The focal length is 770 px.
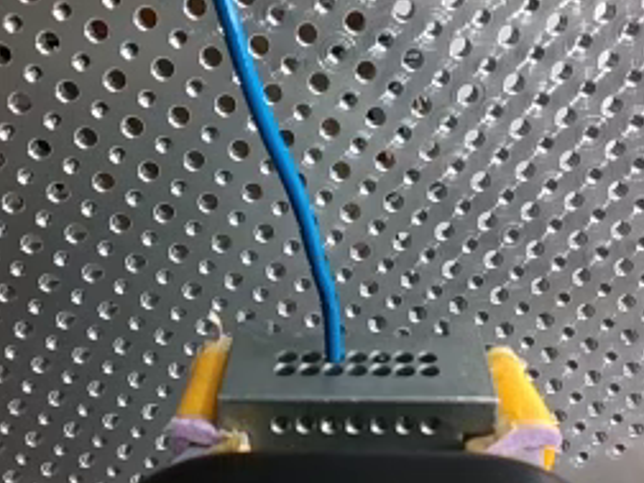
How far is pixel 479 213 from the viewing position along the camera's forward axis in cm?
34.2

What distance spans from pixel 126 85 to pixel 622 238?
0.228 m

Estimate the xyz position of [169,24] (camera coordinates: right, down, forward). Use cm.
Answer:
(-5.9, -8.4, 30.4)

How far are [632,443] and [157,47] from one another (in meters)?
0.307

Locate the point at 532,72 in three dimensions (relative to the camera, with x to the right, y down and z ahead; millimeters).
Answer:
(87, -70, 317)

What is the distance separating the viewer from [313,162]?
33.2 centimetres

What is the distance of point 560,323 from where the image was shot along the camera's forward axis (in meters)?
0.368

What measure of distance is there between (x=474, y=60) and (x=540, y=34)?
2.8 centimetres

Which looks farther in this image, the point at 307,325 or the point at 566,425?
the point at 566,425

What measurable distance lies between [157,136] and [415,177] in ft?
0.365

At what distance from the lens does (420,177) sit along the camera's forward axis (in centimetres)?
33.4

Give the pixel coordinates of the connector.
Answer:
[359, 376]

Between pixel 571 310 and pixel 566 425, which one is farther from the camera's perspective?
pixel 566 425

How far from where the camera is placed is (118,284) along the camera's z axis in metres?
0.353

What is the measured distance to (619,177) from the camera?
33.8cm

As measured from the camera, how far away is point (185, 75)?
1.022ft

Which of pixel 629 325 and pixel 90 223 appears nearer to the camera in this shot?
pixel 90 223

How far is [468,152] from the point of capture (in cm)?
32.9
